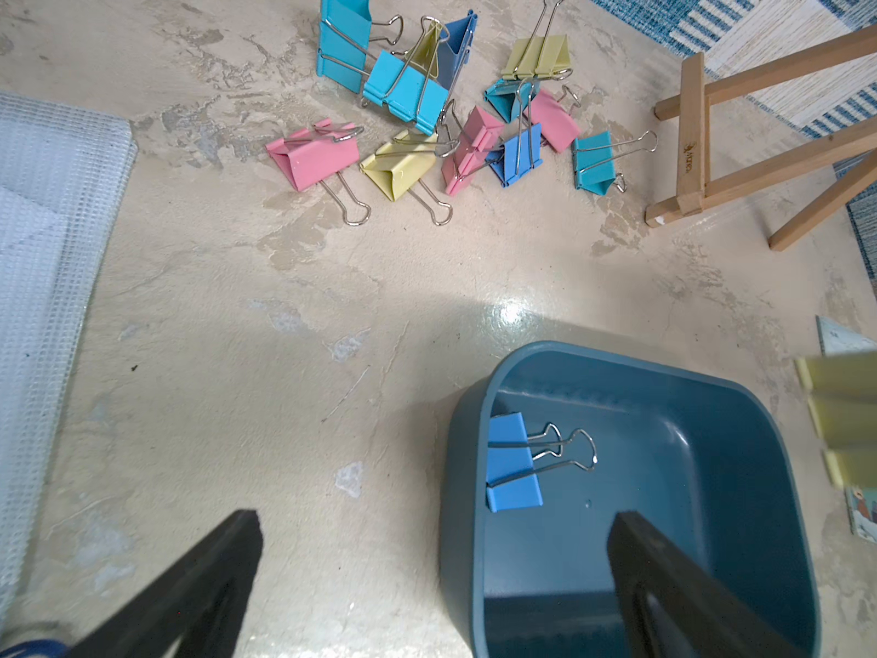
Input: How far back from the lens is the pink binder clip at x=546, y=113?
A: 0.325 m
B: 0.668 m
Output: A
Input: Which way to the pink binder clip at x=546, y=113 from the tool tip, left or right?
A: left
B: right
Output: B
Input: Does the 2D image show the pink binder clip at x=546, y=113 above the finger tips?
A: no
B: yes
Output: B
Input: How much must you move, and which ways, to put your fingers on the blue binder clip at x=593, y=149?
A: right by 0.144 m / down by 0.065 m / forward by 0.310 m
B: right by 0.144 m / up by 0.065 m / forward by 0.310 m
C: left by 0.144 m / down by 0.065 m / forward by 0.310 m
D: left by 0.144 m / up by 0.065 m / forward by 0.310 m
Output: B
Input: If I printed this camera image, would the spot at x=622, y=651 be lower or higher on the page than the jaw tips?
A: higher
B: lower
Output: B
